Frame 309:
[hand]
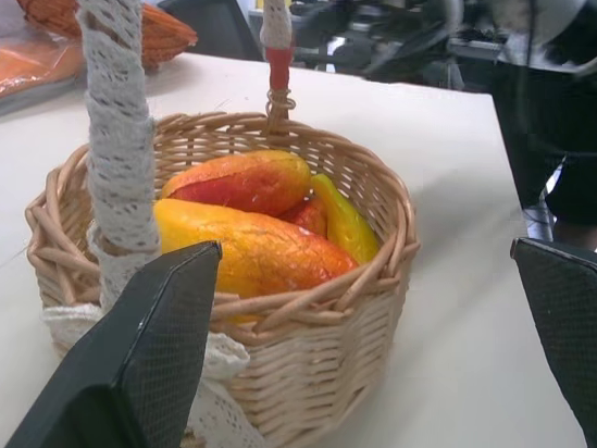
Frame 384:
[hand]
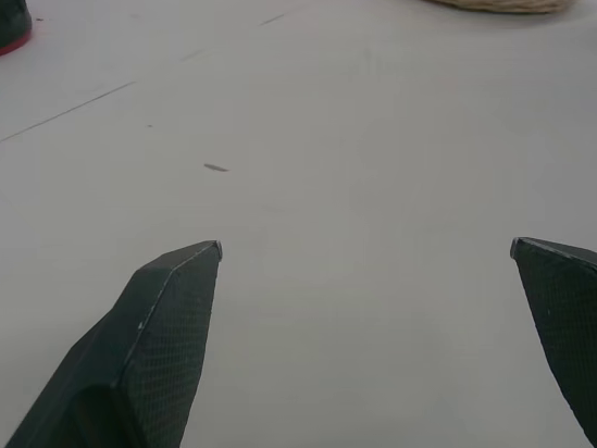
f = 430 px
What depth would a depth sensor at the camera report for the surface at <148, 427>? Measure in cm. approximately 6.3 cm
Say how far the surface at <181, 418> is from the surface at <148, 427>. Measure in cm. approximately 1.1 cm
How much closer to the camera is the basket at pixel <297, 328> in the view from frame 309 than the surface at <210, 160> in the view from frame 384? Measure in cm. 7.8 cm
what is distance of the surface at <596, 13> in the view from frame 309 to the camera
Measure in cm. approximately 30.8 cm
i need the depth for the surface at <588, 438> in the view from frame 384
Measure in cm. approximately 7.1 cm
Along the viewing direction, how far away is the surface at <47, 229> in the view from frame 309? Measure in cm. approximately 17.6 cm
